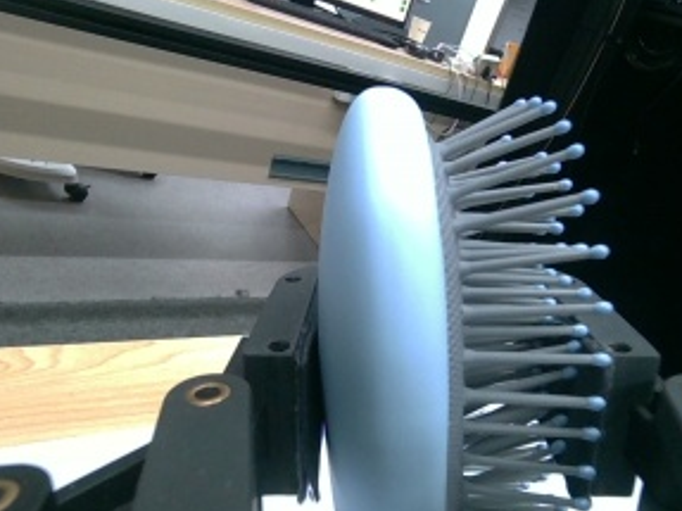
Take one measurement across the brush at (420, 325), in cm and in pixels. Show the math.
Real size ≈ 4.5 cm
Opposite edges: (319, 325), (585, 325)
Size in the image = 585 - 319 = 266 px
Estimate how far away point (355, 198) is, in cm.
7.8
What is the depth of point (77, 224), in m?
1.539
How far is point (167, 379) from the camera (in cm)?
33.6
